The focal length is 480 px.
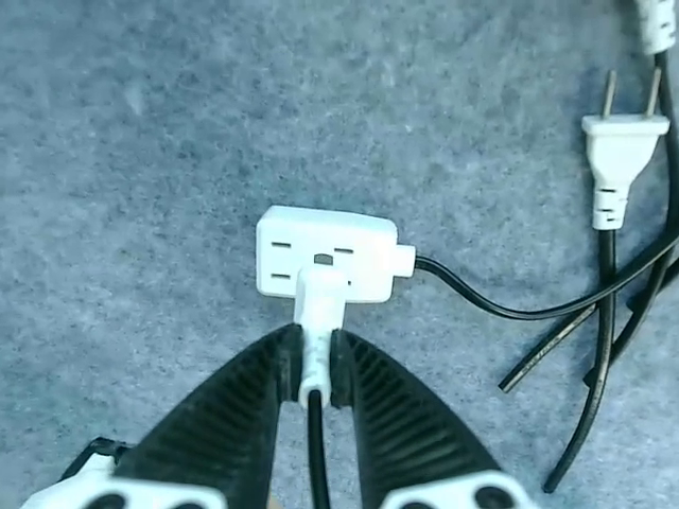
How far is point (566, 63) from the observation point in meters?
0.15

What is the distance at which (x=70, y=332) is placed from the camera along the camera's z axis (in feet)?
0.68

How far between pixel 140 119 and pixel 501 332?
0.16m

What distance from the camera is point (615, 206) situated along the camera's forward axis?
16.2cm

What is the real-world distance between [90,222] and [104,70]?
57 mm

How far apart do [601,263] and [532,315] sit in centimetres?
3.1

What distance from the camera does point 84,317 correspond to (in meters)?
0.20

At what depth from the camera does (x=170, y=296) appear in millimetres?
197

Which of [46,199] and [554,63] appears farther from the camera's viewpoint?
[46,199]

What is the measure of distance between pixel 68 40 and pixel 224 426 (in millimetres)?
148

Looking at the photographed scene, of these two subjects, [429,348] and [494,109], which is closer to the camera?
[494,109]

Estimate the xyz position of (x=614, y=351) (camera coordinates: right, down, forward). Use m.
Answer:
(0.102, 0.037, 0.185)

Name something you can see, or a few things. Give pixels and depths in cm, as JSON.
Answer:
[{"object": "white outlet block", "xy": [328, 251], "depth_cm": 16.3}, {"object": "white two-prong plug", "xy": [319, 303], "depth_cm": 13.8}]

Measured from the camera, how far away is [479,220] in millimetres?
175

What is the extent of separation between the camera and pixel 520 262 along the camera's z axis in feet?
0.59

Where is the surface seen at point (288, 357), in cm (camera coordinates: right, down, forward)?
(-1.5, 2.5, 11.6)

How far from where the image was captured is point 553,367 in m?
0.19
